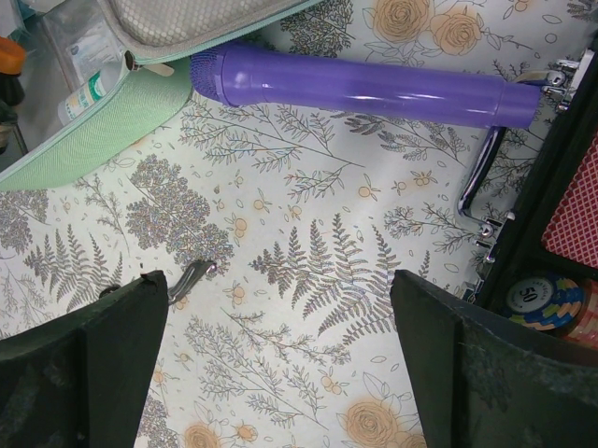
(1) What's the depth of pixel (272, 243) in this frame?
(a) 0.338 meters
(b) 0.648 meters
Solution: (a)
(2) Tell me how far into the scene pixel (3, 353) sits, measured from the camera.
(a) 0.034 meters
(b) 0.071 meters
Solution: (b)
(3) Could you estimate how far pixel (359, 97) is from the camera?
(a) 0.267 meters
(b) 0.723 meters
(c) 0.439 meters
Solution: (a)
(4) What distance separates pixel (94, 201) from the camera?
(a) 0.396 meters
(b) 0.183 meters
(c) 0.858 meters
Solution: (a)
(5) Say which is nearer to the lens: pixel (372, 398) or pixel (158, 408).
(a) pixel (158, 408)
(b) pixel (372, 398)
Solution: (b)
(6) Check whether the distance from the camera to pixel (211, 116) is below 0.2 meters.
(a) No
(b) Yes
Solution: (a)
